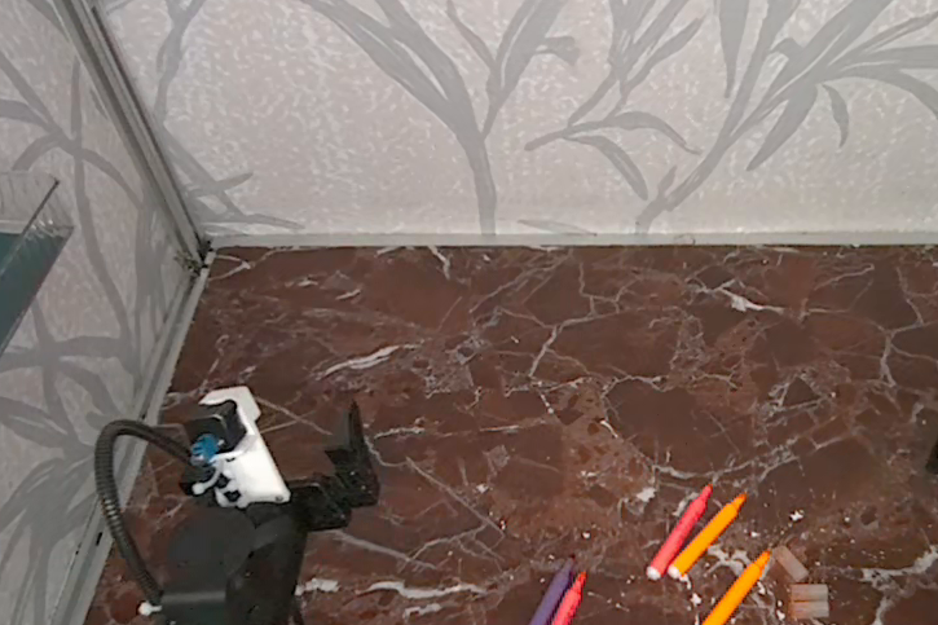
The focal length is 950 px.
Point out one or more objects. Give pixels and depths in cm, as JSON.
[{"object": "pink highlighter upper pair", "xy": [704, 494], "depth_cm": 99.9}, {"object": "orange highlighter upper pair", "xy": [679, 566], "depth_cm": 94.4}, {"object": "purple highlighter pen", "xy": [556, 584], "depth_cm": 92.9}, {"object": "pink highlighter beside purple", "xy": [572, 604], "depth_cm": 91.5}]
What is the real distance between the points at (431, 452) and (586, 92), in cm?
45.1
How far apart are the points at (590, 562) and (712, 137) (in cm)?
53.6
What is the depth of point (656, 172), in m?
1.206
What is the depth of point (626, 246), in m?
1.244
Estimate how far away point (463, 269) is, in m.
1.218
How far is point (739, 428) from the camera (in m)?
1.060
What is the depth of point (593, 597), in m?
0.930
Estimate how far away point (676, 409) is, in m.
1.073
